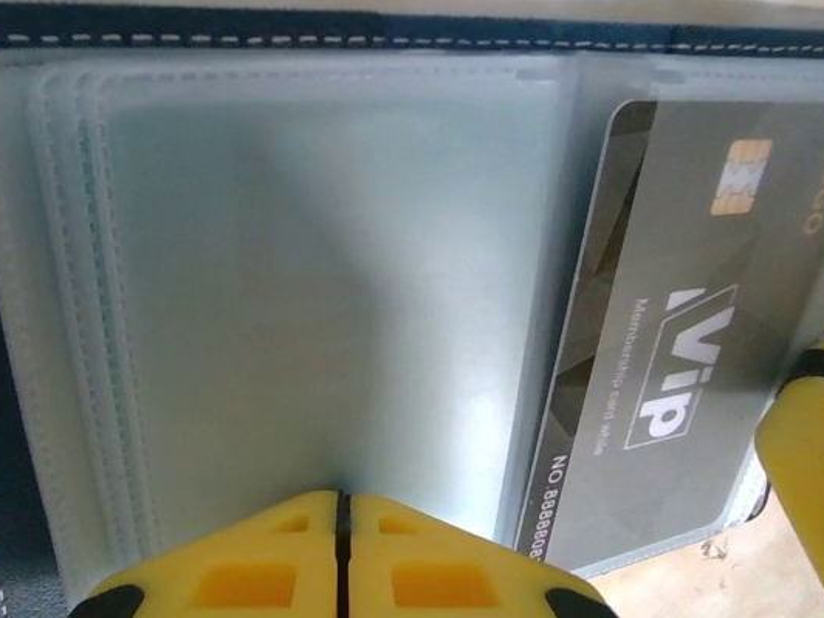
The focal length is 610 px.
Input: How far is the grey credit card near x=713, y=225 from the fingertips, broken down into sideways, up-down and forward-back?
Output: Right 54 mm, then up 43 mm, then forward 17 mm
